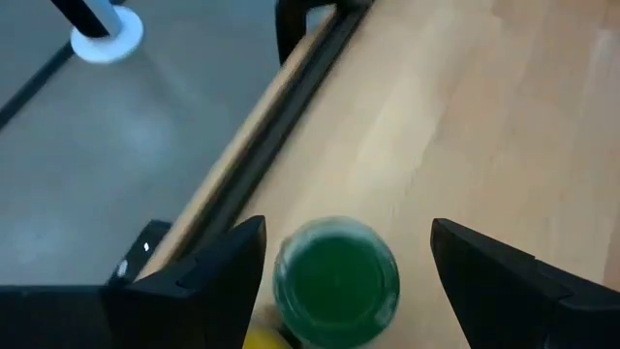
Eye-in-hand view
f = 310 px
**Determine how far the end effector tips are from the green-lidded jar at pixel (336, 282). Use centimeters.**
1.7cm

